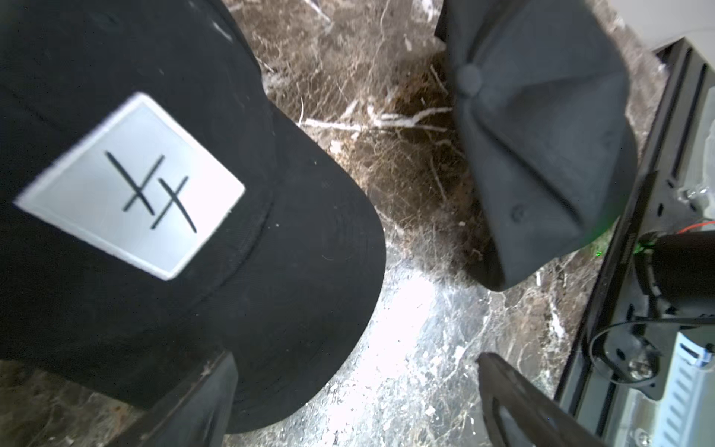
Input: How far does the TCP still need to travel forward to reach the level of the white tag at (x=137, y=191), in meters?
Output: 0.031 m
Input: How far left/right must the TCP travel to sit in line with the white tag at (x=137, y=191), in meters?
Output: left: 0.086 m
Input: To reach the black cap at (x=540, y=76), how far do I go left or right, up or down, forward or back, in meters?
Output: right: 0.097 m / up: 0.093 m / forward: 0.086 m
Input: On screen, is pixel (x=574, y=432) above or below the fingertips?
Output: below
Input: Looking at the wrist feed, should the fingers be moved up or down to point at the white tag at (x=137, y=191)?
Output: up
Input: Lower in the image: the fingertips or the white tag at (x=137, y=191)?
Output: the fingertips
